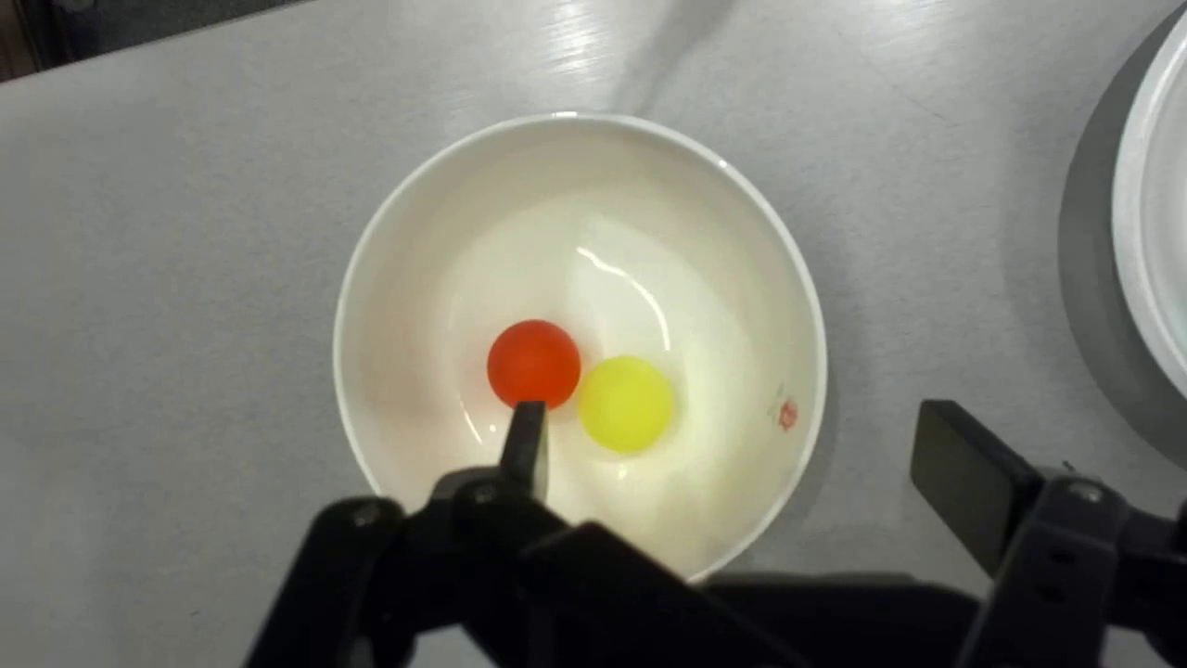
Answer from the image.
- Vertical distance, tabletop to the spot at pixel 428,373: 3.4 centimetres
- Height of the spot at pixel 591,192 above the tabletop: 3.1 centimetres
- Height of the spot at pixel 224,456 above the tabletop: 0.0 centimetres
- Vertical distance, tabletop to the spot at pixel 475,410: 2.3 centimetres
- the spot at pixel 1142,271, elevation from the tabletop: 2.7 centimetres
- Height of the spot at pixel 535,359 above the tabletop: 4.0 centimetres
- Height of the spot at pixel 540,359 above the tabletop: 4.0 centimetres
